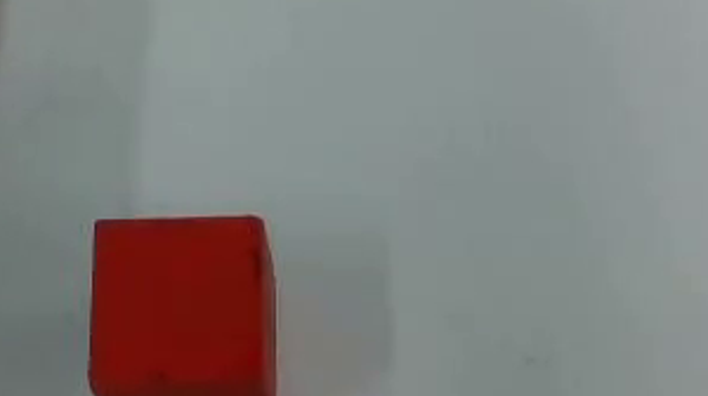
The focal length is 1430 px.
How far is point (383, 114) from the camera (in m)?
0.469
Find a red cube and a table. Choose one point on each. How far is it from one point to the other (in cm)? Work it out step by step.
Red cube: at (185, 324), depth ≈ 39.0 cm
Table: at (661, 163), depth ≈ 45.7 cm
Offset across the image ≈ 15.5 cm
Depth offset = 45.7 − 39.0 = 6.7 cm
Distance = √(offset across the image² + depth offset²) = √(15.5² + 6.7²) = 16.9 cm
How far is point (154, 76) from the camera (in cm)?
48.0
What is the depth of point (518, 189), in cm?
45.6
